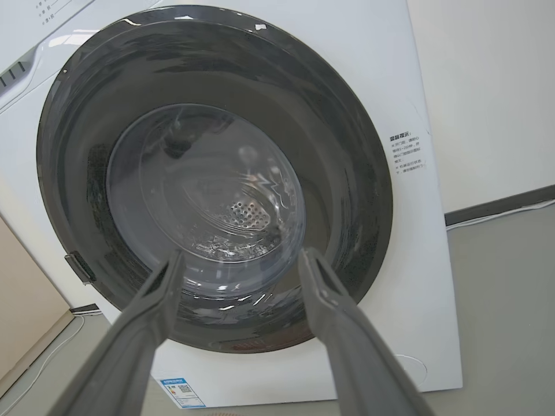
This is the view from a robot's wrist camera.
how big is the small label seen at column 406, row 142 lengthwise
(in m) 0.046
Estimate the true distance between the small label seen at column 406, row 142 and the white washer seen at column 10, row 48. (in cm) 52.4
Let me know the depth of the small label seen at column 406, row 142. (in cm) 31.4
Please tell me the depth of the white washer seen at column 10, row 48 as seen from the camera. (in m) 0.371
